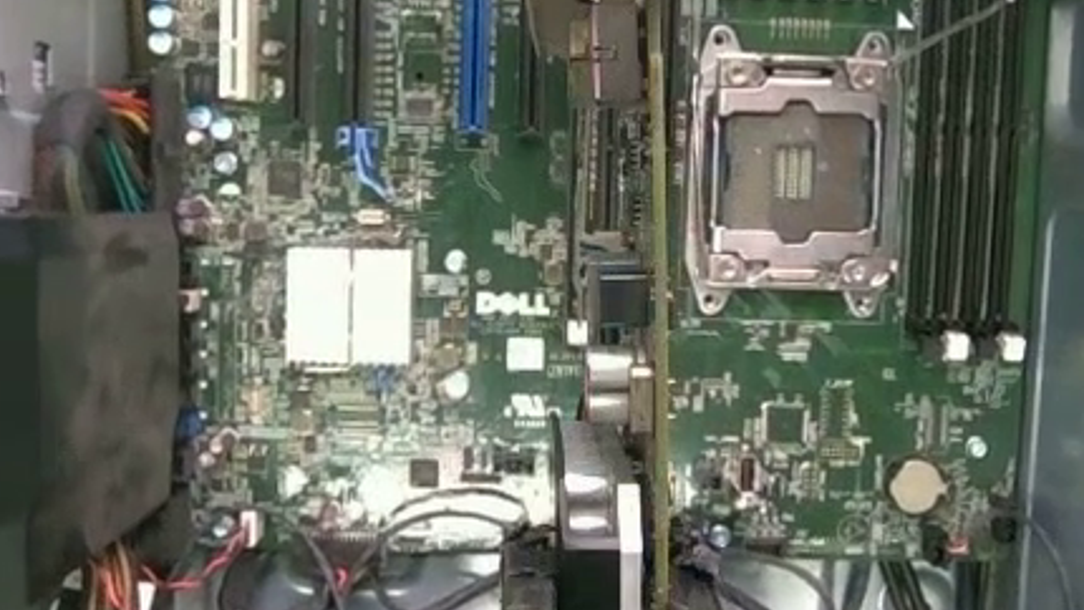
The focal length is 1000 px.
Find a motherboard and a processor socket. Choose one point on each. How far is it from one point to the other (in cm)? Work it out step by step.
Motherboard: at (417, 220), depth: about 35.6 cm
Processor socket: at (792, 139), depth: about 35.6 cm
Difference across the image: about 13.8 cm
Depth difference = 35.6 - 35.6 = 0.0 cm
Distance = sqrt(difference across the image^2 + depth difference^2) = sqrt(13.8^2 + 0.0^2) = 13.8 cm
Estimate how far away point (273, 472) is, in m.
0.362
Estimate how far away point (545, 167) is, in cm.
35.6
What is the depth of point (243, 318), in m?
0.357
